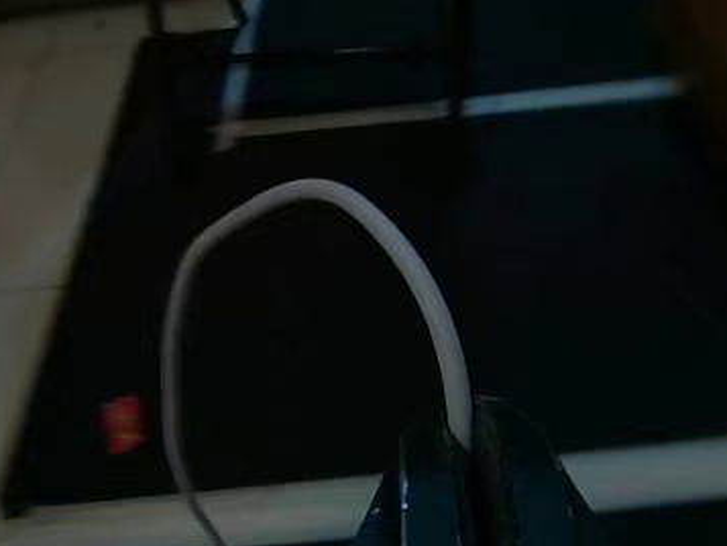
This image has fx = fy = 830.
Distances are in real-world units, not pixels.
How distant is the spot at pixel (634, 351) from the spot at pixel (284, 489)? 40.5 centimeters
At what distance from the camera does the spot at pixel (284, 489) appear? 85.0 centimeters
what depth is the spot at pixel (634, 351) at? 89.1 centimeters
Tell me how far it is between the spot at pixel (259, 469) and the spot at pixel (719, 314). 53.2 centimeters
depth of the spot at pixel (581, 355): 90.0 centimeters
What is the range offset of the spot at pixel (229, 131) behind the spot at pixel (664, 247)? 31.3 centimeters
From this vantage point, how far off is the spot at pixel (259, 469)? 87.4 centimeters
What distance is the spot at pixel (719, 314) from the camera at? 90.2 centimeters
